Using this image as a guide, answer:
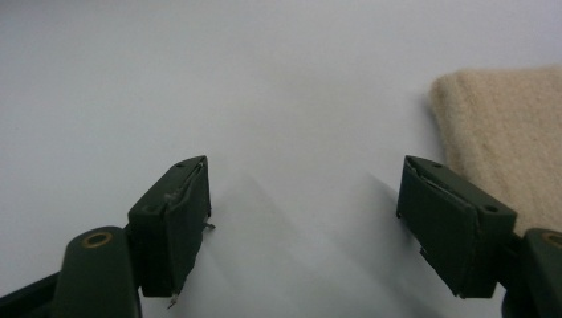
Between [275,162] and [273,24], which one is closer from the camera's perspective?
[275,162]

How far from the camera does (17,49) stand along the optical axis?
151 mm

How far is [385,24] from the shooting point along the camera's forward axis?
16.1 cm

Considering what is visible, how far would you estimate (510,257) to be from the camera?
6.1 centimetres

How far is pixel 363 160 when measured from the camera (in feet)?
0.39

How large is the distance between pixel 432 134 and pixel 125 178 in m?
0.13

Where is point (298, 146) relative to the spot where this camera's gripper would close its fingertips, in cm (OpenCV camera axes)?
(-0.1, -1.2, 1.0)

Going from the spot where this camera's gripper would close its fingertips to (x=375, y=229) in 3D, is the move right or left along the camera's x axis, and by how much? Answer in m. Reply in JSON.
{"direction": "right", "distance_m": 0.026}

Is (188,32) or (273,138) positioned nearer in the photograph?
(273,138)

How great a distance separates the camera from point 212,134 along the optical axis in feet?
0.41

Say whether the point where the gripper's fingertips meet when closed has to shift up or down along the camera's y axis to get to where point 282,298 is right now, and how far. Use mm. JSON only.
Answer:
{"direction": "down", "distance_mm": 40}

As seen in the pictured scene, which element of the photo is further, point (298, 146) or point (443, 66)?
point (443, 66)

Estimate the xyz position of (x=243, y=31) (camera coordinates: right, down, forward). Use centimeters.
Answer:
(-2.0, -7.0, 15.8)

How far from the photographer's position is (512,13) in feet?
0.55

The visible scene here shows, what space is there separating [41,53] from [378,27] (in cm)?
18.1

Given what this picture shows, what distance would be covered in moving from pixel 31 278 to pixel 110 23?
135 millimetres

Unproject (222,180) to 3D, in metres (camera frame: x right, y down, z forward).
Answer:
(-0.023, 0.009, 0.115)

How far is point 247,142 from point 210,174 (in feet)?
0.07

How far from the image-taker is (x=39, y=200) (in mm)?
111

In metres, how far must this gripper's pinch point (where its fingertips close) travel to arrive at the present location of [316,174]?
0.007

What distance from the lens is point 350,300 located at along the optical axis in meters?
0.10

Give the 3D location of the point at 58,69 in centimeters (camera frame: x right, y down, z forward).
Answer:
(-11.2, -4.5, 14.4)

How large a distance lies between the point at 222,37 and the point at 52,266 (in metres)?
0.13

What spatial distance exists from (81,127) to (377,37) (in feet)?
0.50

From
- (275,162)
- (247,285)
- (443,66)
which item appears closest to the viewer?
(247,285)

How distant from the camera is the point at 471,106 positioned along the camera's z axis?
0.368 feet

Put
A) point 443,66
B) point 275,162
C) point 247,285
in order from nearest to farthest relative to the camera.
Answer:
1. point 247,285
2. point 275,162
3. point 443,66
